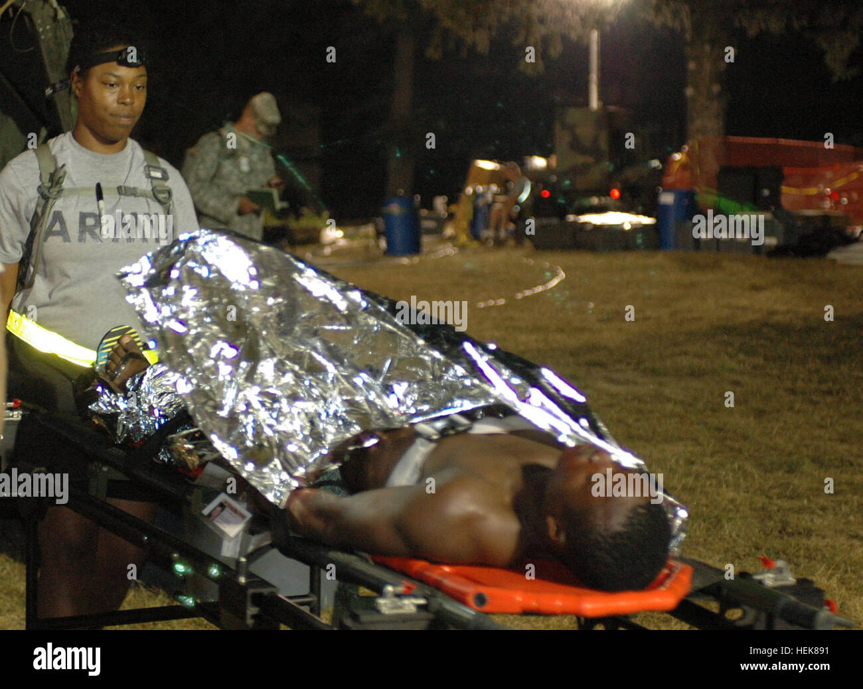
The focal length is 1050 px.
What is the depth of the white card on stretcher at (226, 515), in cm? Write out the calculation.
Endpoints: (208, 504), (243, 530)
Physical size: about 11.8 cm
Apparent size = sqrt((243 - 208)^2 + (530 - 504)^2) = 44 px
Distance from the camera = focal length * physical size / apparent size = 1050 * 11.8 / 44 = 281.6 cm
